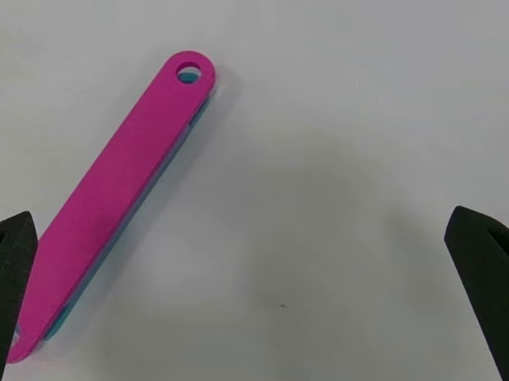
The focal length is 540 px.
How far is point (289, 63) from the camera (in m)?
0.213
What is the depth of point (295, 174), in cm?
20.1
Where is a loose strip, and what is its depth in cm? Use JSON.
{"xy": [117, 194], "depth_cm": 18.7}
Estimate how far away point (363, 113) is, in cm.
20.7
